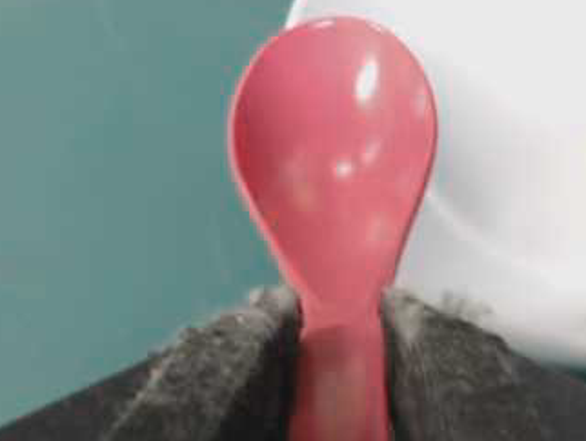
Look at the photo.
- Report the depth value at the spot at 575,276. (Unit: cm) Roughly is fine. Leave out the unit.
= 29
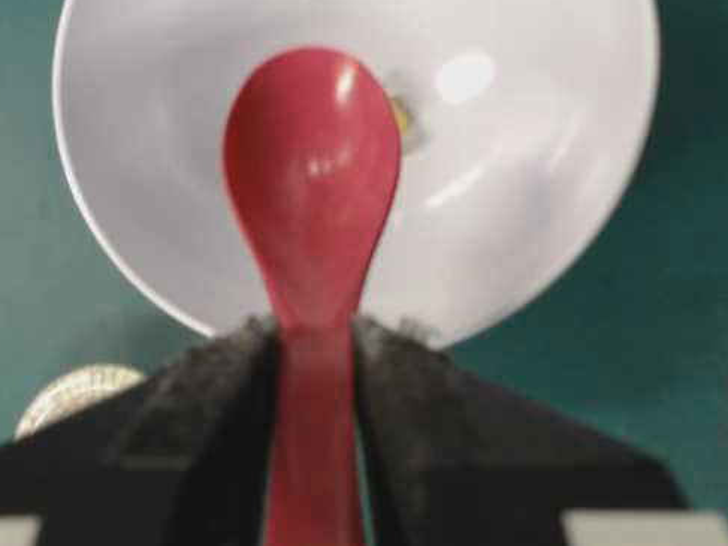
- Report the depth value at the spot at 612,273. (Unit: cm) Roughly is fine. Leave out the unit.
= 28
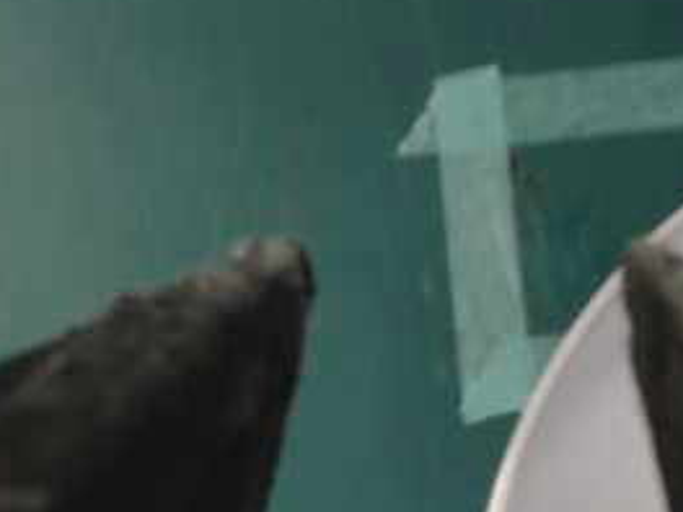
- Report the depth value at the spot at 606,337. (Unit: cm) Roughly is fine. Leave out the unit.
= 22
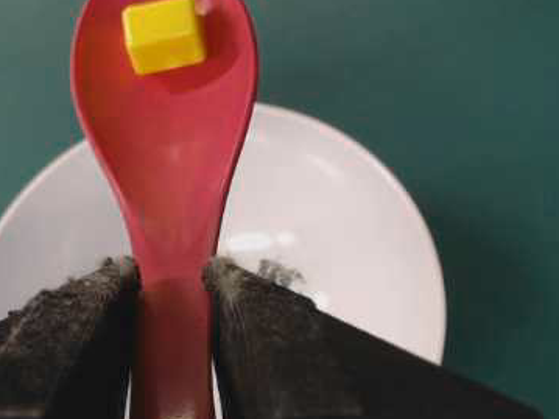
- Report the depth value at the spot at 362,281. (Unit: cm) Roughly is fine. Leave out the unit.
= 35
